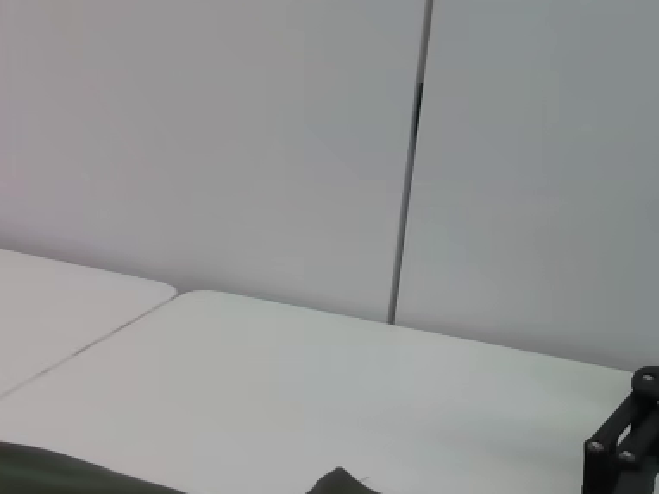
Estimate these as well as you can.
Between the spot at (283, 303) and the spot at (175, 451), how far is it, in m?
0.294 m

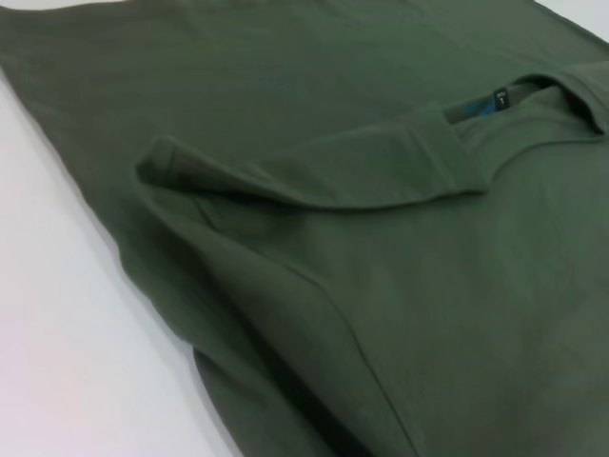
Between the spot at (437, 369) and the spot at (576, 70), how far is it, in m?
0.321 m

